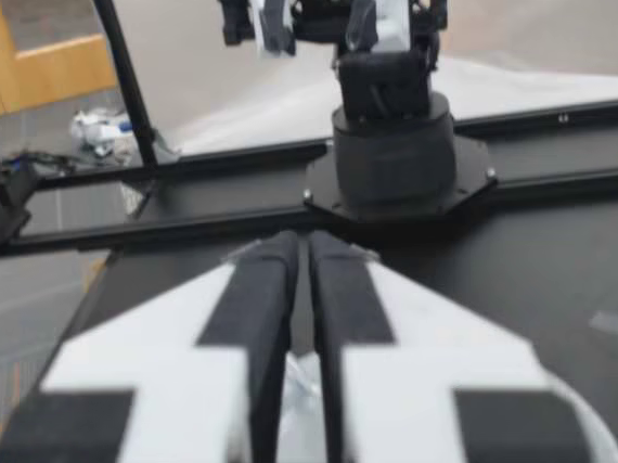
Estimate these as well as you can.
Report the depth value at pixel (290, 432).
477 millimetres
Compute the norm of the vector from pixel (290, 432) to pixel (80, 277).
1988 millimetres
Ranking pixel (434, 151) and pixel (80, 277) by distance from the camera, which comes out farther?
Pixel (80, 277)
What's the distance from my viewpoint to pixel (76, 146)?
3149 millimetres
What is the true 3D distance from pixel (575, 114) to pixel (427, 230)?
284 millimetres
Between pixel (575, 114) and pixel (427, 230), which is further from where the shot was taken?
Pixel (575, 114)
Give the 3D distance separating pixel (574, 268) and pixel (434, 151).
171 millimetres
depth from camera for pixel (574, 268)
598 millimetres
